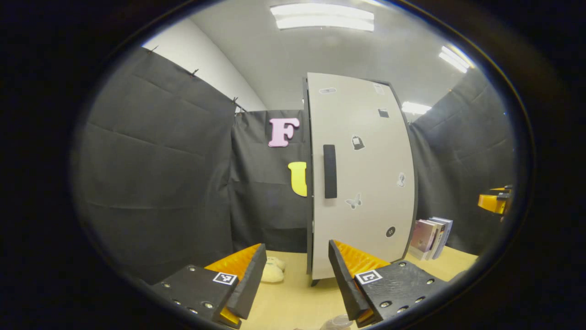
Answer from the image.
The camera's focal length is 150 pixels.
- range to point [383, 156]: 43 centimetres
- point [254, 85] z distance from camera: 252 centimetres
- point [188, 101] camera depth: 77 centimetres
